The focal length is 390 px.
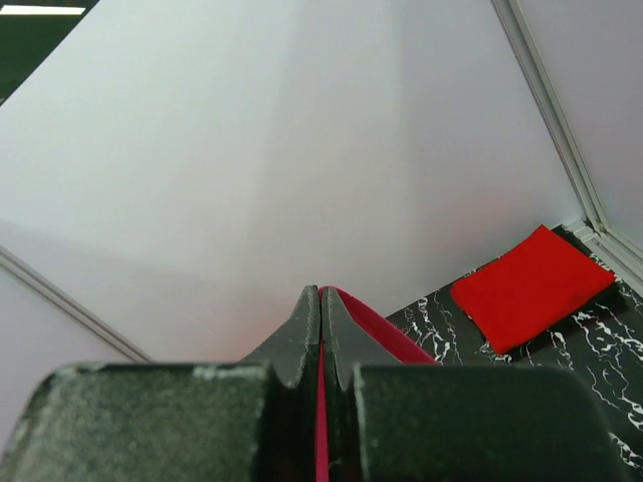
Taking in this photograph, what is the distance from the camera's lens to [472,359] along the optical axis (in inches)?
31.93

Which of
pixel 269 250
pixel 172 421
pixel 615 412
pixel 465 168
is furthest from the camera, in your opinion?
pixel 269 250

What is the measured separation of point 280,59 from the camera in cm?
73.1

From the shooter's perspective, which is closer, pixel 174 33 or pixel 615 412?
pixel 615 412

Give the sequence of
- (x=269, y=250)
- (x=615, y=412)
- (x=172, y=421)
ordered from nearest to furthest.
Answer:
(x=172, y=421)
(x=615, y=412)
(x=269, y=250)

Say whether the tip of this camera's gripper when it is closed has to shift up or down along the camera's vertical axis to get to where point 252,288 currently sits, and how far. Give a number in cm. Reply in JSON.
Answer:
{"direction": "down", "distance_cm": 9.2}

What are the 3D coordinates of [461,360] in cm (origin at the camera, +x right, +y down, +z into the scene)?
(28.4, 24.2, 81.8)

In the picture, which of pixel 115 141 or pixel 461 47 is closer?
pixel 461 47

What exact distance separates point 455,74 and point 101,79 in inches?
26.62

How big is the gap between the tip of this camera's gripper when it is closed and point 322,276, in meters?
0.847

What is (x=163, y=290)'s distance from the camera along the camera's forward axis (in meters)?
1.013

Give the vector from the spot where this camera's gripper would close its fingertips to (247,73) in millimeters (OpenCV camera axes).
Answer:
(-146, -345, 594)

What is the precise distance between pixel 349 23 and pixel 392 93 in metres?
0.150

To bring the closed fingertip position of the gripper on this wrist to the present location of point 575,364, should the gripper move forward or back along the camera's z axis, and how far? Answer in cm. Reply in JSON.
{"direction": "forward", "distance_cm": 52.0}

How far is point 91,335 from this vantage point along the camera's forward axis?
106.0cm

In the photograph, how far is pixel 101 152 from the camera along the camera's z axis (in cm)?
81.9

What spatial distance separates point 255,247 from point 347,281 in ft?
0.805

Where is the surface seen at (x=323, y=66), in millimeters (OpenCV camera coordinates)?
(-5, -337, 738)

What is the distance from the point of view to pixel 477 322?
80.9 cm

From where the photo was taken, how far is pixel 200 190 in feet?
2.849

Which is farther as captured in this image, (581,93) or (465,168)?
(465,168)

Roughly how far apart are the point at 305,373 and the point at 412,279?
0.957 m

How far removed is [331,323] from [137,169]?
0.858 m

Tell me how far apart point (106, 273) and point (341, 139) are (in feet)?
2.210

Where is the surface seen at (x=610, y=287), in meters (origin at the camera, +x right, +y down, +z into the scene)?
(0.531, 0.079, 0.725)

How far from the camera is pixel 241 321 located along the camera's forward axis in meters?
1.073

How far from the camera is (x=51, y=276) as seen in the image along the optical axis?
3.236 feet
